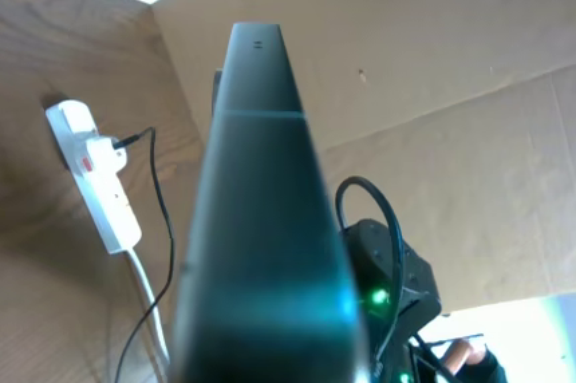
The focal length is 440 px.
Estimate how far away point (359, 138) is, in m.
0.857
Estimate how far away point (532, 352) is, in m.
3.214
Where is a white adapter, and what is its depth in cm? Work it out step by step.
Location: (97, 161)
Opposite edges: (69, 101), (136, 243)
Size in the image = √((136 − 69)² + (243 − 101)²) = 157 px
Real size ≈ 20.3 cm
Depth = focal length × real size ÷ size in the image = 440 × 20.3 ÷ 157 = 56.9 cm
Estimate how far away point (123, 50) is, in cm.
76.3
